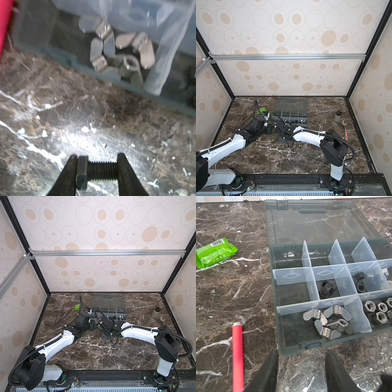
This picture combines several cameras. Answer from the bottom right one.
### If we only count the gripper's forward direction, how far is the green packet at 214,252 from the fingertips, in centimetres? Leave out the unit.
19.2

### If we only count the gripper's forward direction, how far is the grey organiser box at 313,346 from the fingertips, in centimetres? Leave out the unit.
5.7

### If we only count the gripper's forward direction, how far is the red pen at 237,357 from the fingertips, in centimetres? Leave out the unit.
5.9

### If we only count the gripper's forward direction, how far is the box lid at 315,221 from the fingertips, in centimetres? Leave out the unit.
33.9

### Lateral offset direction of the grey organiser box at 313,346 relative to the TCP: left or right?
right

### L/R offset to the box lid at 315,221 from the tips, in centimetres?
right: 4.8

